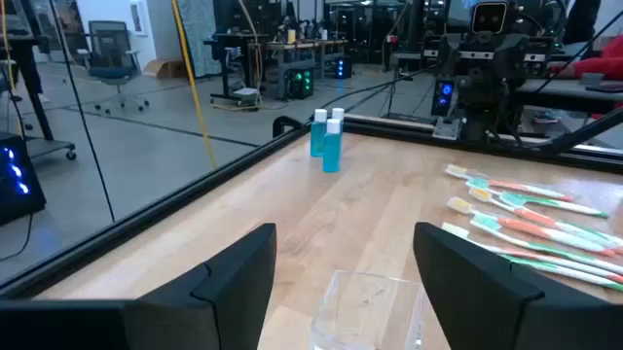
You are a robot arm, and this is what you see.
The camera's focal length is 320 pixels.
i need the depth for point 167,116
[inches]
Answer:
Approx. 163.7 in
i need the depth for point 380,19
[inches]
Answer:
Approx. 204.6 in
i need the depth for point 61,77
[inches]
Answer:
Approx. 187.3 in
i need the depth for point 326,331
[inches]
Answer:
Approx. 10.4 in
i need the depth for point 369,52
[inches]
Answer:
Approx. 213.7 in
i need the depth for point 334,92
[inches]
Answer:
Approx. 210.9 in
